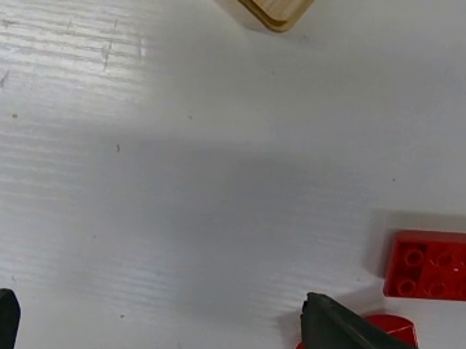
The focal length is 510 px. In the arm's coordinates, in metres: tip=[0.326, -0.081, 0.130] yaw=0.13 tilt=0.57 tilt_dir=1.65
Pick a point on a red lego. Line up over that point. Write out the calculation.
Red lego: at (435, 266)
Going straight down, the gripper lands at: (152, 210)
Offset right in the image ≈ 0.143 m
Offset up in the image ≈ -0.025 m
Image right, in the arm's axes = (cos(yaw), sin(yaw)) = (cos(0.13), sin(0.13)) = (0.992, 0.130)
Image up, in the arm's axes = (-sin(yaw), cos(yaw)) = (-0.130, 0.992)
Move = offset right × image right + offset up × image up = 0.143 × (0.992, 0.130) + (-0.025) × (-0.130, 0.992) = (0.145, -0.006) m
New position = tip + move = (0.326, -0.081) + (0.145, -0.006) = (0.471, -0.087) m
Length of the move = √(0.145² + (-0.006)²) = 0.145 m
Lined up before moving (within 0.02 m)? 0.145 ≥ 0.02, so no
